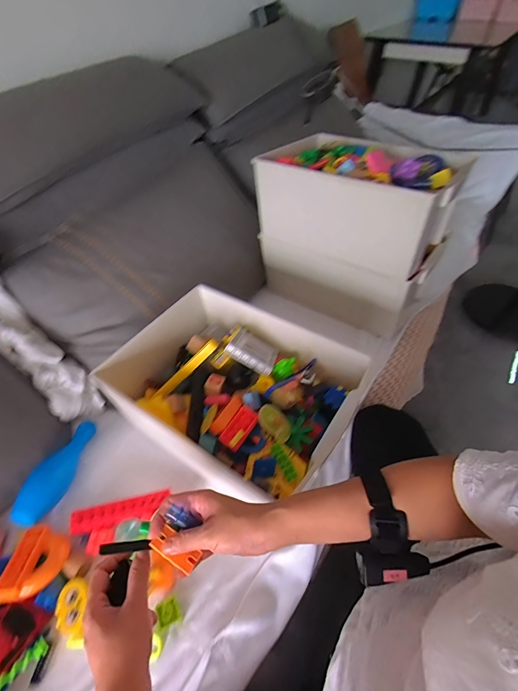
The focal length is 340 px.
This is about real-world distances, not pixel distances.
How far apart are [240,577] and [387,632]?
252mm

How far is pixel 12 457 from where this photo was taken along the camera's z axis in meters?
0.585

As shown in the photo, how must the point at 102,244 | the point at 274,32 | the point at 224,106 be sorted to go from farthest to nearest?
the point at 274,32
the point at 224,106
the point at 102,244

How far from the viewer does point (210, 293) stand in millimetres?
715

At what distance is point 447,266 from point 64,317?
3.995ft

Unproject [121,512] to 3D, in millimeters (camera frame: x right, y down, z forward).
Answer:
(-229, 279, 568)

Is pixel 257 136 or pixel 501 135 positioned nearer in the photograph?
pixel 257 136

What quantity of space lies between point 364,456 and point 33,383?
2.184ft

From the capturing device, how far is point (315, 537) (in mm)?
367

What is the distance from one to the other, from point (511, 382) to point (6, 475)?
159.6 centimetres

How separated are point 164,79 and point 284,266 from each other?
53.8 cm

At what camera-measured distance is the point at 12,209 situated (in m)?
0.675

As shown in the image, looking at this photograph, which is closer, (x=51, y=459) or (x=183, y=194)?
(x=51, y=459)

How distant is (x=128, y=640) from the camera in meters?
0.320

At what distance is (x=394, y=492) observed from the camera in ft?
1.198

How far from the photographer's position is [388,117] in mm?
1430

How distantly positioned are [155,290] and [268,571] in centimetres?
58.2

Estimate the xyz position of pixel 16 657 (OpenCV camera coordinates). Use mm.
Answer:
(-319, 410, 448)

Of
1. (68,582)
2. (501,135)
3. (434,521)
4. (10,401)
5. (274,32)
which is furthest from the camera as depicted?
(501,135)

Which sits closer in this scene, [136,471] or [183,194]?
[136,471]

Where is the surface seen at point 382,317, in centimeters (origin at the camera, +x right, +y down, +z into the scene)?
(28.8, -6.5, 79.0)

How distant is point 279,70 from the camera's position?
4.197 ft

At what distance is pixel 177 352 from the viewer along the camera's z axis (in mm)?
722
